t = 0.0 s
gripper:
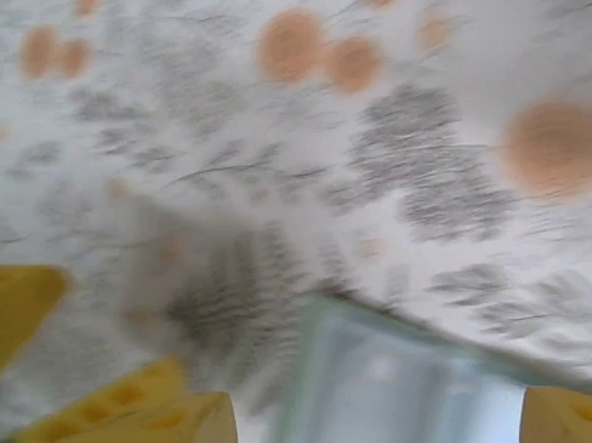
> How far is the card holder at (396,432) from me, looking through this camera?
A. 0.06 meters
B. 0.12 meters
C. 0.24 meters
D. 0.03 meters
C
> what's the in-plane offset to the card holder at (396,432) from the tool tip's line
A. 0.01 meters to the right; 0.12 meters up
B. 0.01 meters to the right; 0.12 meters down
B
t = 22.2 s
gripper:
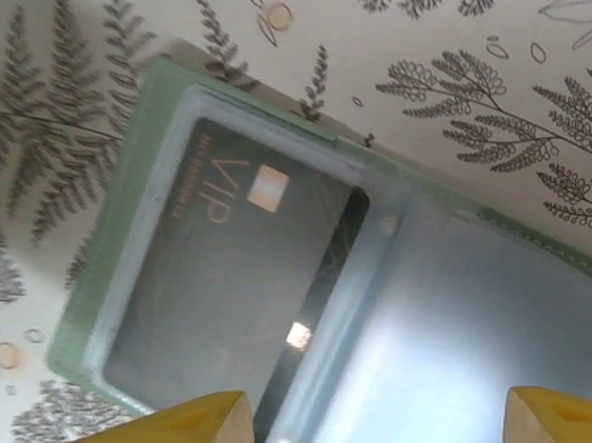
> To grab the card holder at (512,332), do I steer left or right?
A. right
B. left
A
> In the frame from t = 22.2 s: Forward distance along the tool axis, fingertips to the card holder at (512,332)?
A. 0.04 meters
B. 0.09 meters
A
